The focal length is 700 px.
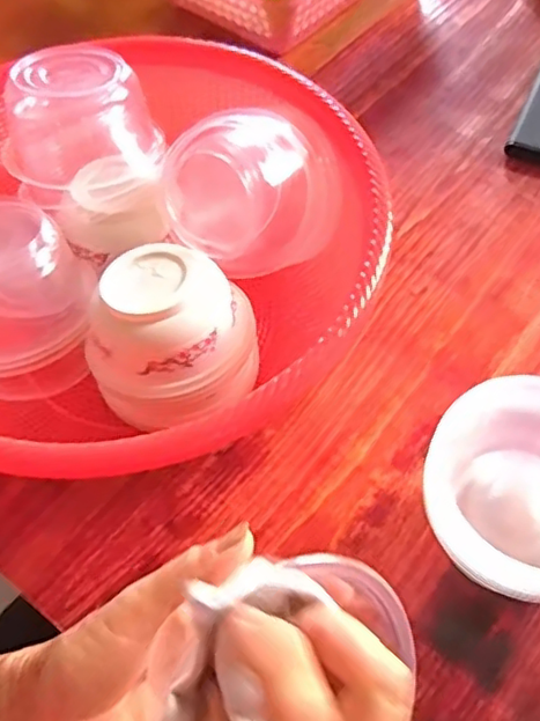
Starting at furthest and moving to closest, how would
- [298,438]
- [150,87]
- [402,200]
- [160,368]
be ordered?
[402,200] → [150,87] → [298,438] → [160,368]

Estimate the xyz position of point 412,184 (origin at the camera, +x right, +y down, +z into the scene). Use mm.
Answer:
(126, -156, 608)

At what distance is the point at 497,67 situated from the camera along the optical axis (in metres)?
0.683

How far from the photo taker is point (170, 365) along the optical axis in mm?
429

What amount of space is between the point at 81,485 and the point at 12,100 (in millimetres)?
278

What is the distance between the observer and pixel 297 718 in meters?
0.194

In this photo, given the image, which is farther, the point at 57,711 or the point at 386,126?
the point at 386,126

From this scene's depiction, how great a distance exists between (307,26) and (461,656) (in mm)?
597

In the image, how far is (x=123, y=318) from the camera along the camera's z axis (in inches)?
16.85

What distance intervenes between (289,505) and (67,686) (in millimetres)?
201

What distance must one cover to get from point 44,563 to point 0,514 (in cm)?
5.0

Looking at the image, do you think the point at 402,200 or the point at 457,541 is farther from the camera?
the point at 402,200

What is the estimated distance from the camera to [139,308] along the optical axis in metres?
0.422

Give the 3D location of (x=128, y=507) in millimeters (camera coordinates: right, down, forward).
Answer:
(-92, 95, 458)

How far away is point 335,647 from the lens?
226 millimetres

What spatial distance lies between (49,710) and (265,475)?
0.210 metres

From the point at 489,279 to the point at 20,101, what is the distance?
377 millimetres

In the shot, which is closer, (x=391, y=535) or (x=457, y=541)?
(x=457, y=541)

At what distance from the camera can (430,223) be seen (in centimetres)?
58.6

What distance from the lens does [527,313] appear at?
527 mm

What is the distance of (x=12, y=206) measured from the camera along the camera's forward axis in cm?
46.5

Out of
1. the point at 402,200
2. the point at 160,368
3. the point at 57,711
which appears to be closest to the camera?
the point at 57,711

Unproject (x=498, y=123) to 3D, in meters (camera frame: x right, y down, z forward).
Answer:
(0.214, -0.222, 0.640)
